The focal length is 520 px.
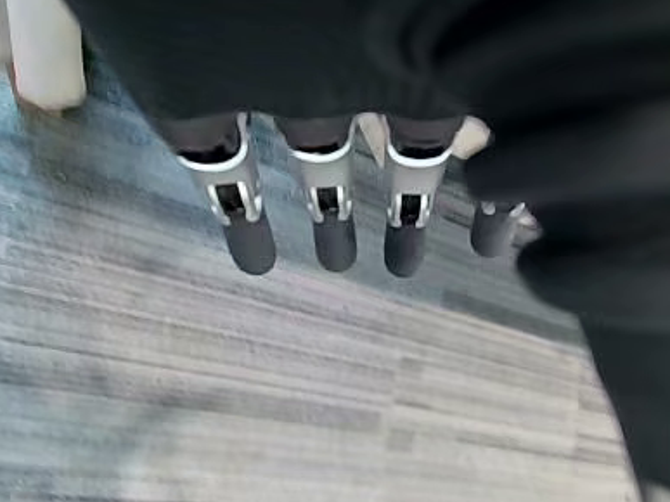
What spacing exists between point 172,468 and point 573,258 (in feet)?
1.844

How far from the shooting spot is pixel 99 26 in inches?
3.19

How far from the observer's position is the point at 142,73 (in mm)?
89

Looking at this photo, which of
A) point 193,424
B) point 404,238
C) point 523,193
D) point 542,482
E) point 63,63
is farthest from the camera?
point 542,482

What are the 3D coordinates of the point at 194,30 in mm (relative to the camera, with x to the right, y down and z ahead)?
(-19, -31, 78)

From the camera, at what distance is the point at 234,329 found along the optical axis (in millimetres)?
580

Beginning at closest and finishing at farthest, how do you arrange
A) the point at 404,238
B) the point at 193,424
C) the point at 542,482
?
the point at 404,238
the point at 193,424
the point at 542,482

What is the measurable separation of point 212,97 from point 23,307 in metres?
0.509

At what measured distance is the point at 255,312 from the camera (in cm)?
59.0

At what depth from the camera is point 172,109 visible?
0.318 feet

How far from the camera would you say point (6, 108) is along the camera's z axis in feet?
1.738

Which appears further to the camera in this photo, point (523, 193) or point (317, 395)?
point (317, 395)

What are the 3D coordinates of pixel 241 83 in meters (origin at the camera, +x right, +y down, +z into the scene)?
(-0.015, -0.026, 0.088)

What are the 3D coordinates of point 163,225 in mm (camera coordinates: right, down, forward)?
(-178, -24, 566)

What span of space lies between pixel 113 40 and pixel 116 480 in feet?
1.777

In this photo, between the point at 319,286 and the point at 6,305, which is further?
the point at 319,286

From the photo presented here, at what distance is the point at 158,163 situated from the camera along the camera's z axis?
1.874 ft

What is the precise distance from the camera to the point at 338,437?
0.610m

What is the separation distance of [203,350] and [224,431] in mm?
92

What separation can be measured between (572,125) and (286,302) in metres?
0.556

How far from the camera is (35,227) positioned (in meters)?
0.526

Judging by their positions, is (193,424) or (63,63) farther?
(193,424)

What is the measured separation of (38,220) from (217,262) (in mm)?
168
